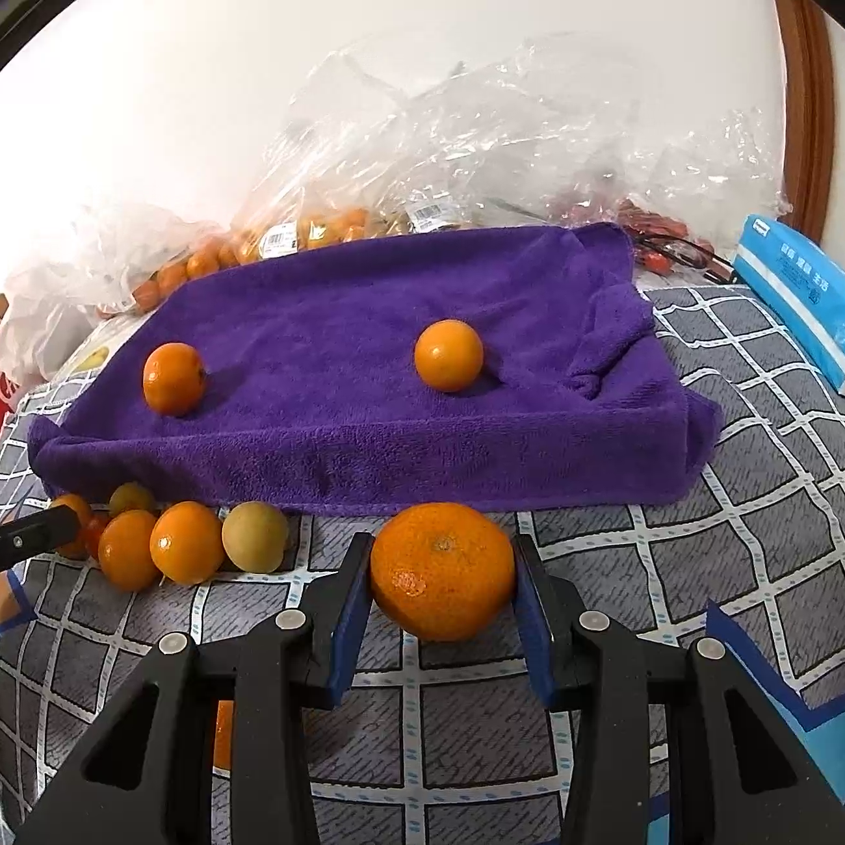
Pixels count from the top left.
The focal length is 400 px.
Question: Does the large mandarin measure over 2 cm across? True or false?
Answer: true

Question: In the image, should the purple towel @ (370,363) move up or down to reach the large mandarin?
Answer: down

Question: Measured from the camera, is the purple towel @ (370,363) closer or farther than the large mandarin?
Answer: farther

